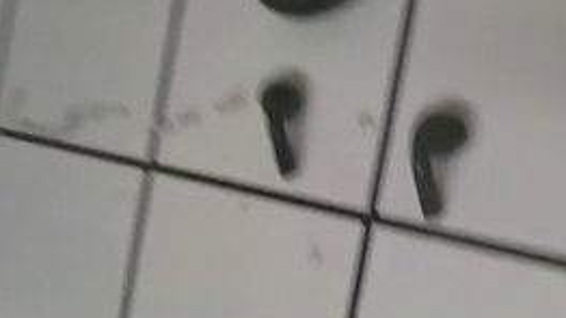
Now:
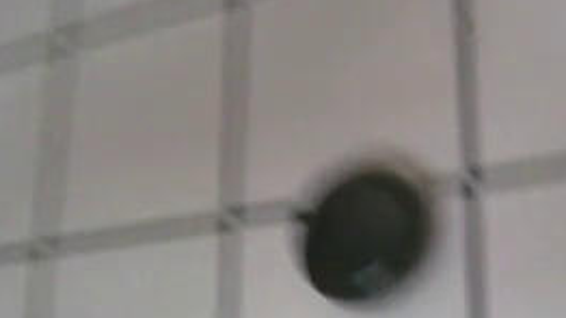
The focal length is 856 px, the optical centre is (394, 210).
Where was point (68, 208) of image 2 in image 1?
out of view
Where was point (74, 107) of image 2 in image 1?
out of view
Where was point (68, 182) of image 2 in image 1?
out of view
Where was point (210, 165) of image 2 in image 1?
out of view
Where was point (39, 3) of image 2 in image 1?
out of view
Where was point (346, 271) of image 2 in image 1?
out of view
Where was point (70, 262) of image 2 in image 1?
out of view
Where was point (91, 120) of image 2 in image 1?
out of view
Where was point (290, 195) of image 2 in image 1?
out of view
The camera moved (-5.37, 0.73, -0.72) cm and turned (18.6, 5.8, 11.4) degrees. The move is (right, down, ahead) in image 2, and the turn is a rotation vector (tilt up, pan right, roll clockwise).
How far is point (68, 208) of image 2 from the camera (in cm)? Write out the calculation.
Same point in image 1: out of view, so can't triangulate
Estimated depth ≈ 37.2 cm
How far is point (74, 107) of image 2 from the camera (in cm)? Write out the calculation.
Same point in image 1: out of view, so can't triangulate
Estimated depth ≈ 38.5 cm
